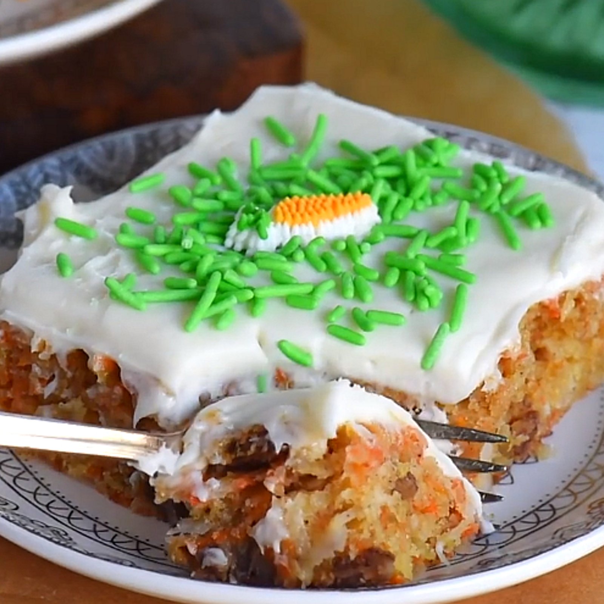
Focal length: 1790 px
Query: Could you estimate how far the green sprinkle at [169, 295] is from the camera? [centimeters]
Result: 25.8 cm
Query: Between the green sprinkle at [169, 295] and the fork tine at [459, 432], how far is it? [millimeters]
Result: 46 mm
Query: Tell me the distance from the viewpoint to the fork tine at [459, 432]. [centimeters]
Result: 25.5 cm
